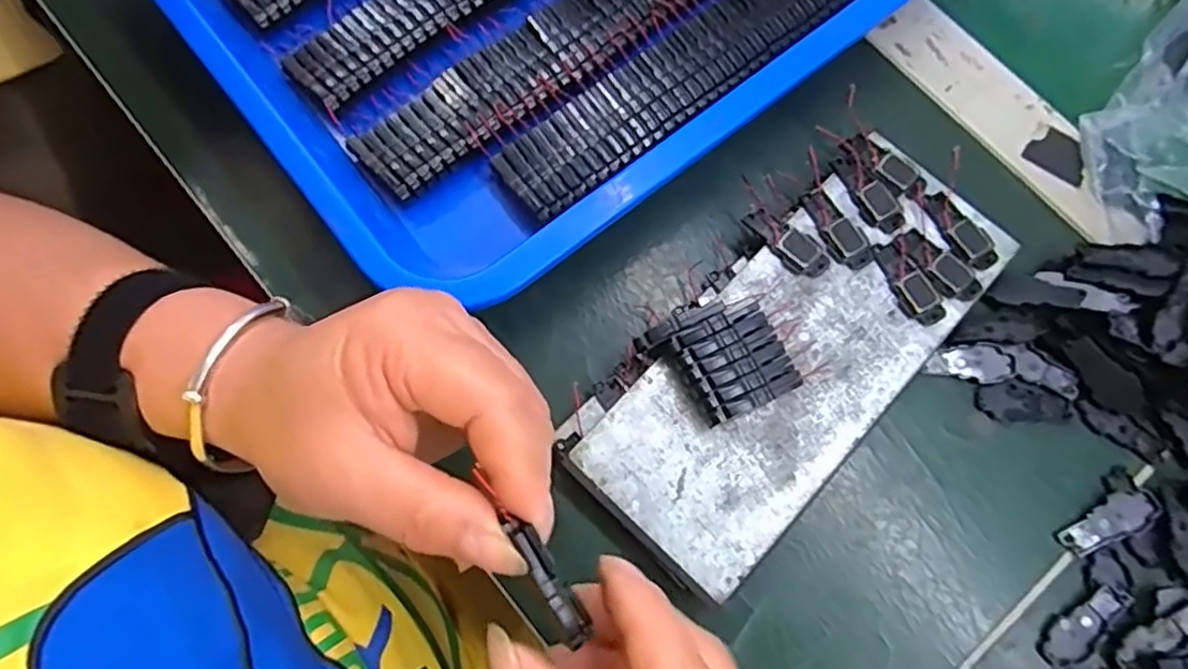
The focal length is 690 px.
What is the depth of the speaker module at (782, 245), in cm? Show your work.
Edge pixels: (756, 209), (821, 273)
True size ~ 3.9 cm
Size in the image = sqrt((821 - 756)**2 + (273 - 209)**2) = 91 px
Depth = focal length * true size / size in the image = 690 * 3.9 / 91 = 29.6 cm
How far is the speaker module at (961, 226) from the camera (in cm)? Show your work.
Edge pixels: (924, 197), (996, 261)
True size ~ 4.1 cm
Size in the image = sqrt((996 - 924)**2 + (261 - 197)**2) = 96 px
Depth = focal length * true size / size in the image = 690 * 4.1 / 96 = 29.5 cm
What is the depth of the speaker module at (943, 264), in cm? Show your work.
Edge pixels: (906, 232), (973, 298)
True size ~ 3.9 cm
Size in the image = sqrt((973 - 906)**2 + (298 - 232)**2) = 94 px
Depth = focal length * true size / size in the image = 690 * 3.9 / 94 = 28.6 cm
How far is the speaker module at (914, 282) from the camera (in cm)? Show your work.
Edge pixels: (879, 245), (934, 323)
True size ~ 4.0 cm
Size in the image = sqrt((934 - 879)**2 + (323 - 245)**2) = 95 px
Depth = focal length * true size / size in the image = 690 * 4.0 / 95 = 29.1 cm
